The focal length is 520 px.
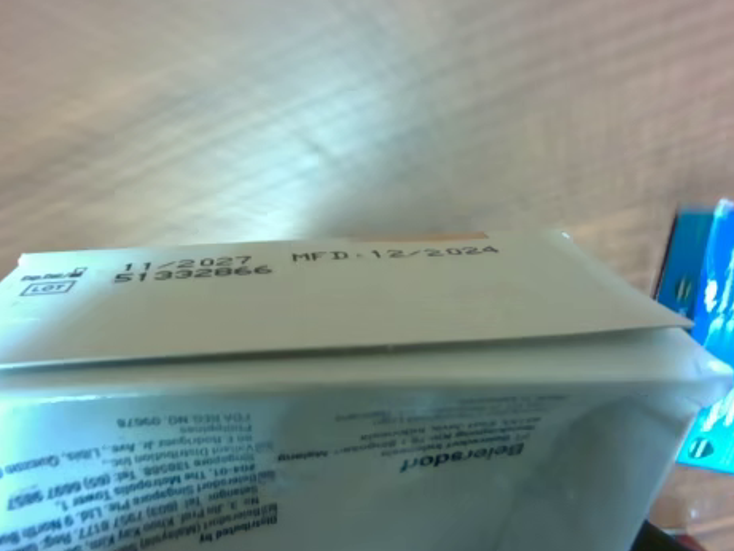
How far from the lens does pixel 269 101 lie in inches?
9.75

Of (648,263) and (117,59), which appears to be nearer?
(117,59)

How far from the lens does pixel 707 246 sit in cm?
23.7

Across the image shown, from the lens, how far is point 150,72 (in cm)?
24.3

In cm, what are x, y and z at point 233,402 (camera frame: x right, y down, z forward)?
(-1.3, 1.2, 4.7)

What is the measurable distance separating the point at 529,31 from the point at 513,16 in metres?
0.010

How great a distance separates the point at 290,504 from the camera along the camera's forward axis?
0.055 meters

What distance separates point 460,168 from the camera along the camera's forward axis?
0.839 feet

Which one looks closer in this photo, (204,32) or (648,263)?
(204,32)

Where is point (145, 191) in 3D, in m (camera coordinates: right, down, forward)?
(-0.112, -0.042, 0.250)

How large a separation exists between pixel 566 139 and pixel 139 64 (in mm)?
210

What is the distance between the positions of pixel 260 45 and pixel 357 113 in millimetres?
57

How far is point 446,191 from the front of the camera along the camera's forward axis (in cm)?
25.7

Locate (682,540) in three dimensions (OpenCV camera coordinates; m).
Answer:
(0.160, 0.136, 0.280)

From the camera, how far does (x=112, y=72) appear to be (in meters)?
0.242

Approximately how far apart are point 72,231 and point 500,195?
0.216 m

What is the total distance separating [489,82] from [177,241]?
0.171 meters

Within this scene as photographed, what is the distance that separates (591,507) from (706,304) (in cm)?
20.9

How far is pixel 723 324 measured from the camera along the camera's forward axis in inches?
9.30

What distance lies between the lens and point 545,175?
0.846 feet
